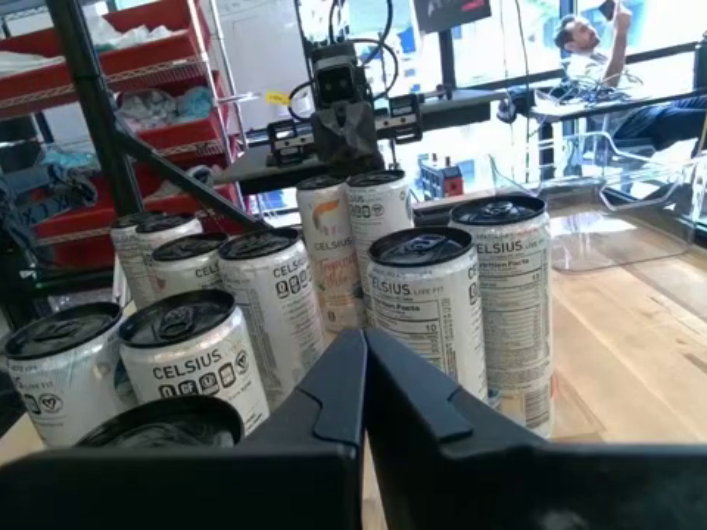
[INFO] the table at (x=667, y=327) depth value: 41.3 centimetres
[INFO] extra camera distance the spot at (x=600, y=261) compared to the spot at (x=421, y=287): 29.5 centimetres
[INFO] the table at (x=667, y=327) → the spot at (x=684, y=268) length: 12.4 centimetres
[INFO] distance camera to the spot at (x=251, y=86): 319.4 centimetres
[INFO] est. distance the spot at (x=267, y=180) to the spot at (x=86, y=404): 129.3 centimetres
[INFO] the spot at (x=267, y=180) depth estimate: 145.3 centimetres
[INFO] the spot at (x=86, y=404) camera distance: 21.0 centimetres
